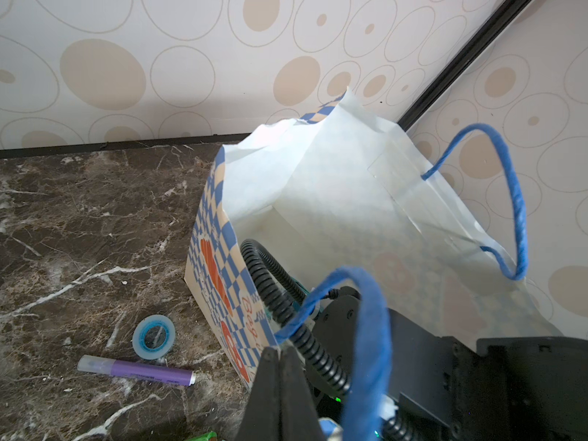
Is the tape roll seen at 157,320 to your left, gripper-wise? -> Yes
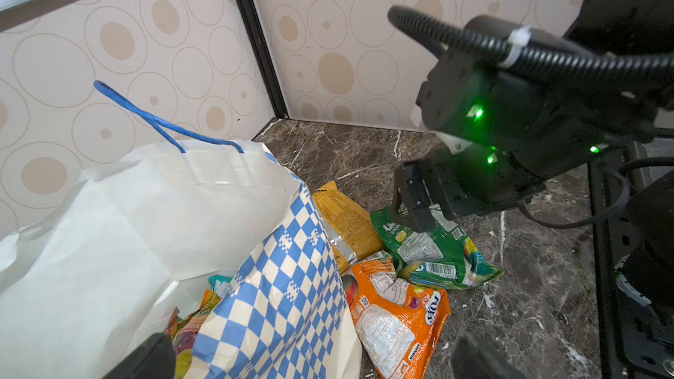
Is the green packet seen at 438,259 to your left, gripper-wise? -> No
